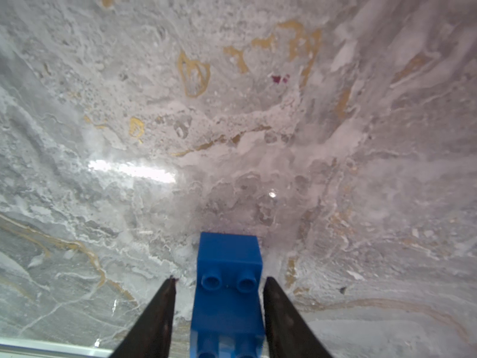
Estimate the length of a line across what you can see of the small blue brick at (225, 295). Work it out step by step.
Actual size ≈ 2.9 cm
Endpoints: (195, 295), (258, 297)
Apparent size = √((258 - 195)² + (297 - 295)²) = 63 px
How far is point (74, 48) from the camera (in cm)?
8.2
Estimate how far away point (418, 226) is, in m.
0.11
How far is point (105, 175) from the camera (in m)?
0.10
